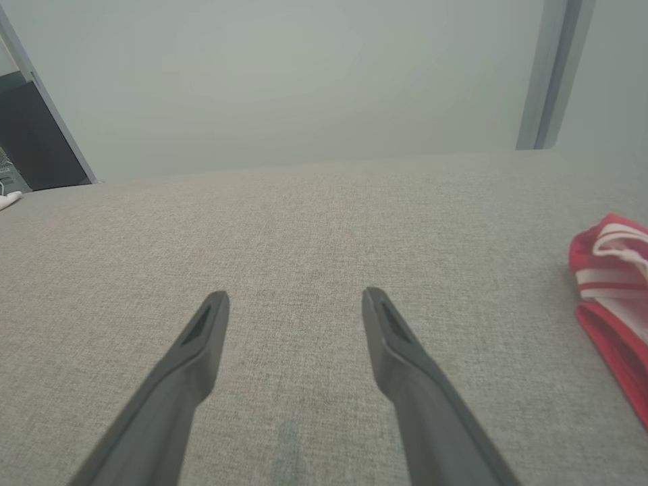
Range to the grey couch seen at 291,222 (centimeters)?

Around 26.9 cm.

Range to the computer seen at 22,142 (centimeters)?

Around 124.0 cm.

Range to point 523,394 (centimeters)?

Around 14.1 cm.

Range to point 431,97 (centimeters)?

Around 61.7 cm.

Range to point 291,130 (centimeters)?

Around 68.4 cm.

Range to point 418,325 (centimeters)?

Around 17.2 cm.

